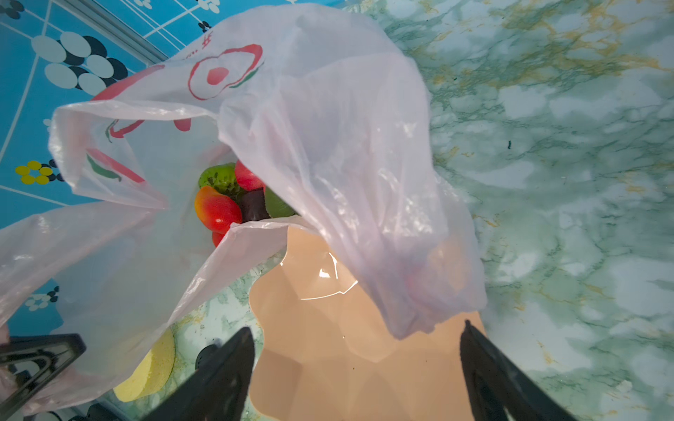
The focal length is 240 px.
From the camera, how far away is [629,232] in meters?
0.211

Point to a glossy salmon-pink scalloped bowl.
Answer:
[347,364]

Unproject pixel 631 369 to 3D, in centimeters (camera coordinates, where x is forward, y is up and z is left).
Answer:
(19.1, -12.7, -22.5)

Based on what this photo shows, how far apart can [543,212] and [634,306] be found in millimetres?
97

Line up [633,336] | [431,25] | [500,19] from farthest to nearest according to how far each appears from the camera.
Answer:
[431,25] > [500,19] > [633,336]

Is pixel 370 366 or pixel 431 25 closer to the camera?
pixel 370 366

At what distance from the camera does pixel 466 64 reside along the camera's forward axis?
0.308 m

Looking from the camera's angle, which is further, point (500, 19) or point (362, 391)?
point (500, 19)

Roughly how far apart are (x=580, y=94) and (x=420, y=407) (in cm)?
34.0

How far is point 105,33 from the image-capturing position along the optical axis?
570mm

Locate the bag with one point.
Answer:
(347, 146)

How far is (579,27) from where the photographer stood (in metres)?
0.266

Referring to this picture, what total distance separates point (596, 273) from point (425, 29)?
13.71 inches

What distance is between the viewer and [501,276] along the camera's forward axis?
0.240m

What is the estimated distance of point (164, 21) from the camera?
0.559 metres

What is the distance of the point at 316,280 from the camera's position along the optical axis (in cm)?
29.1

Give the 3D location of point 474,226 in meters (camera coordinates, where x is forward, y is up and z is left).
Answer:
(0.258, -0.022, -0.130)

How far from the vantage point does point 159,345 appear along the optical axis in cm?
37.1

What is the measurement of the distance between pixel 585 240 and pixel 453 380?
0.174m

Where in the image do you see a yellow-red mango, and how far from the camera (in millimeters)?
(217, 211), 311 millimeters
